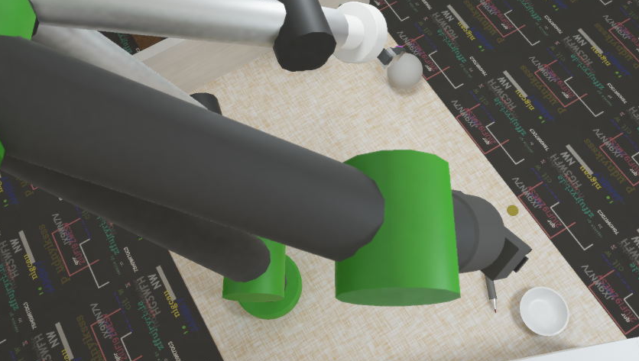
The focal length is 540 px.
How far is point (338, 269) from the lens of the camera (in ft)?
1.192

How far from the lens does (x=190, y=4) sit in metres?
0.537

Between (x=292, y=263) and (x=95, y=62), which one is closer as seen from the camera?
(x=95, y=62)

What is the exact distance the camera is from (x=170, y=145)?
0.976 ft

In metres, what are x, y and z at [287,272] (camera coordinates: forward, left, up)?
(0.883, 0.053, -0.152)

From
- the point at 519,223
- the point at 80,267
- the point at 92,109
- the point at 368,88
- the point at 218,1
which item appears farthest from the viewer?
the point at 80,267

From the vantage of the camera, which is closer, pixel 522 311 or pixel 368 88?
pixel 522 311

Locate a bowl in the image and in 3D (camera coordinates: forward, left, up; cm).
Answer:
(544,311), at (87.8, -36.7, -21.3)

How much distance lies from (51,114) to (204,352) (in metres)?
1.410

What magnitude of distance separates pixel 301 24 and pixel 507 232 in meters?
0.294

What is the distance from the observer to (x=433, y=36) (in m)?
1.933

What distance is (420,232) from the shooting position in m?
0.340

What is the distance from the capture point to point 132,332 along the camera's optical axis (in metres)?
1.595

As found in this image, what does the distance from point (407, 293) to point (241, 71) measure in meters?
0.802

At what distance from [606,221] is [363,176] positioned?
1579mm

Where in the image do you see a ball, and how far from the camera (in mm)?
(405,72), 983 mm

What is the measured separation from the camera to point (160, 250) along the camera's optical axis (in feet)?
5.518

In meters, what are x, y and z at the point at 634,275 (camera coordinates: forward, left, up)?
(1.607, -0.940, -0.283)

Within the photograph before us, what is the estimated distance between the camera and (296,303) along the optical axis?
89.5 centimetres
